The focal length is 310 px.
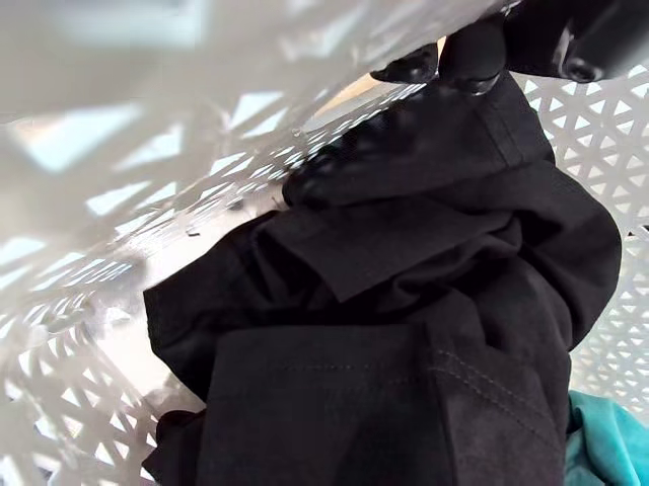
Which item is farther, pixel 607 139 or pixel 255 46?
pixel 607 139

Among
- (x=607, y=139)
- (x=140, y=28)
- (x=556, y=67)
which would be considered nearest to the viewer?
(x=140, y=28)

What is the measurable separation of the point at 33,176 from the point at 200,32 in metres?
0.016

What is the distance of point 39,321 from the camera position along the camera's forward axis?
7.3cm

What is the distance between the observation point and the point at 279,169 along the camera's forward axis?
102mm

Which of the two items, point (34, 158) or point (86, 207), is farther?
point (86, 207)

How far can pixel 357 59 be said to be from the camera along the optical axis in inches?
1.99

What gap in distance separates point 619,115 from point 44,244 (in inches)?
7.54

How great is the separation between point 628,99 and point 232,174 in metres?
0.193

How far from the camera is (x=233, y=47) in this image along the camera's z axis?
21 mm

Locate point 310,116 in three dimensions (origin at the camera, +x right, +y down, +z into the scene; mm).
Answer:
(-5, -27, 61)

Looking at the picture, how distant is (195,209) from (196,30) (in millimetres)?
85

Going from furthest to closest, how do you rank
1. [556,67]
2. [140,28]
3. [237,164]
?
[237,164] → [556,67] → [140,28]

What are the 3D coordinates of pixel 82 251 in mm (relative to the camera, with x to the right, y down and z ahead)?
(-54, 0, 66)

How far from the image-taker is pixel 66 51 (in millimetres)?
15

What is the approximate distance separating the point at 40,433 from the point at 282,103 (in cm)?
8.9

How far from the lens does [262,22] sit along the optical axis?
0.022 metres

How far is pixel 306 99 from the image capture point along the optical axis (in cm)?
5.6

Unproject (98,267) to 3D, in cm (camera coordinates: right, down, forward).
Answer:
(-5.9, 0.4, 7.7)

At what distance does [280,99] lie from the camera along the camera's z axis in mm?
49

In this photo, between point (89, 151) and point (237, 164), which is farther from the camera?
point (237, 164)

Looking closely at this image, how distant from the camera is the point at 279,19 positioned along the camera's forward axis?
24 millimetres
